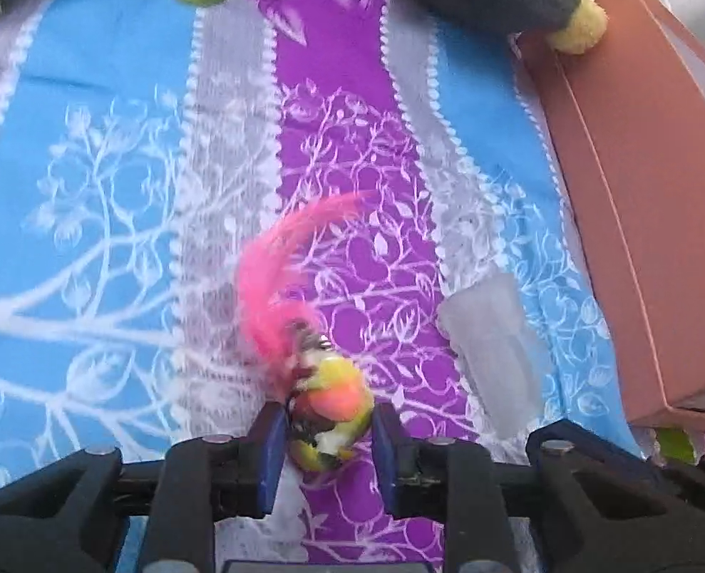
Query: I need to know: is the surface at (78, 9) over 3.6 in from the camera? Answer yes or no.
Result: yes
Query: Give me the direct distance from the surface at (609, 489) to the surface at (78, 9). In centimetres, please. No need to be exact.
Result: 27
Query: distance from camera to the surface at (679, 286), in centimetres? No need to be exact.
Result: 25
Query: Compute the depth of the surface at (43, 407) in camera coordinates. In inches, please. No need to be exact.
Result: 5
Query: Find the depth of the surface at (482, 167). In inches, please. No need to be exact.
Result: 12
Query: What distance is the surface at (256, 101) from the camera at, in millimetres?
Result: 230
